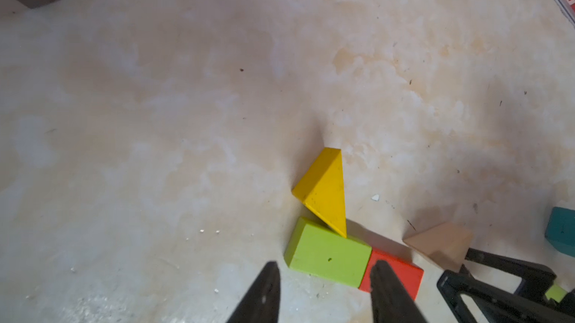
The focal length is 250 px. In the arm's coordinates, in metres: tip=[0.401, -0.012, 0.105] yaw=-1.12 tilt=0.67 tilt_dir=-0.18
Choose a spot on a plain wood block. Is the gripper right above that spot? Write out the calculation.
Plain wood block: pixel (441, 243)
Spot straight below the gripper: (269, 216)
Gap right in the picture ≈ 0.139 m
Gap up in the picture ≈ -0.031 m
Picture right, in the arm's axes = (cos(yaw), sin(yaw)) = (cos(-1.12), sin(-1.12)) = (0.436, -0.900)
Picture up, in the arm's axes = (-sin(yaw), cos(yaw)) = (0.900, 0.436)
Move = gap right · picture right + gap up · picture up = 0.139 · (0.436, -0.900) + (-0.031) · (0.900, 0.436) = (0.033, -0.139) m
New position = tip + move = (0.401, -0.012) + (0.033, -0.139) = (0.434, -0.151) m
Distance to move = √(0.033² + (-0.139)²) = 0.143 m
Lined up (within 0.02 m)? 0.143 ≥ 0.02, so no
